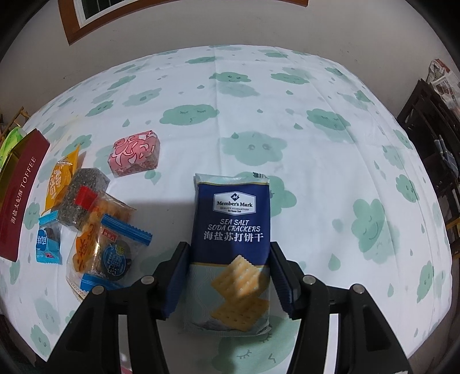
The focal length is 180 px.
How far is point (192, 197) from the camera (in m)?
0.144
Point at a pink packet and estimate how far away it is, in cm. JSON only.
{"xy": [134, 153], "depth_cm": 13.8}
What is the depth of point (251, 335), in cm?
8.3
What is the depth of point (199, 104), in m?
0.202
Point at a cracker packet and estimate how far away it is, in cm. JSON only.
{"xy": [227, 296], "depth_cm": 9.0}
